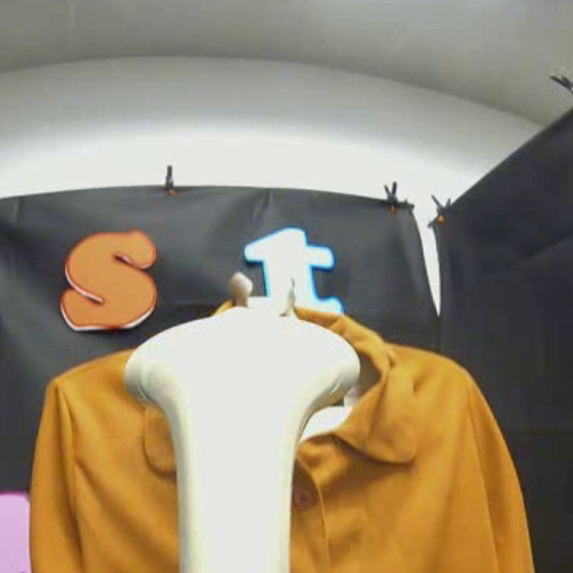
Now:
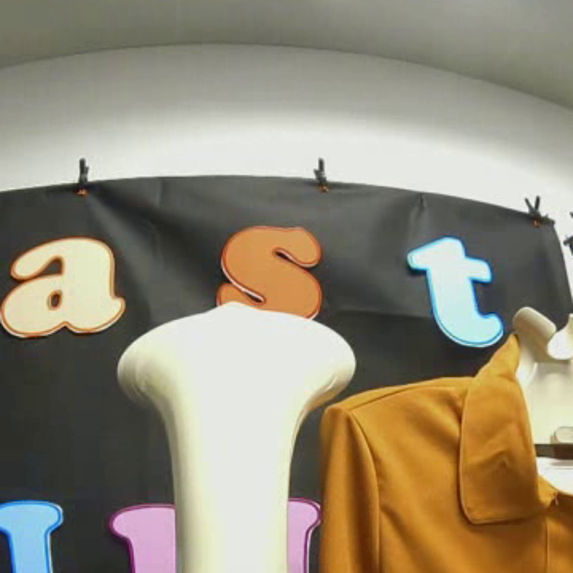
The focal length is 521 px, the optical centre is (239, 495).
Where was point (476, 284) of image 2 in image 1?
[317, 270]
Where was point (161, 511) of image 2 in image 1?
[10, 499]
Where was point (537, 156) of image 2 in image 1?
[401, 142]
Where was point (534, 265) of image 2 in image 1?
[385, 249]
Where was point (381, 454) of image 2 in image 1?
[77, 414]
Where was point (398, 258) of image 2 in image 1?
[236, 252]
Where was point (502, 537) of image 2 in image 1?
hidden
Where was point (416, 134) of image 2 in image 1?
[275, 133]
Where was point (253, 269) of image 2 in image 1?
[93, 274]
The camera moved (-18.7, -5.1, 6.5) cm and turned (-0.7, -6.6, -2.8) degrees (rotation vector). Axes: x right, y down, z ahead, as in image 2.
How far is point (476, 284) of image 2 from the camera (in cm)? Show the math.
Match in image 1: (317, 270)
Lens distortion: too large to triangulate
Estimated depth ≈ 95.2 cm
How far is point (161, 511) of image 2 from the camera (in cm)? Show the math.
Match in image 1: (10, 499)
Lens distortion: too large to triangulate
Estimated depth ≈ 87.8 cm
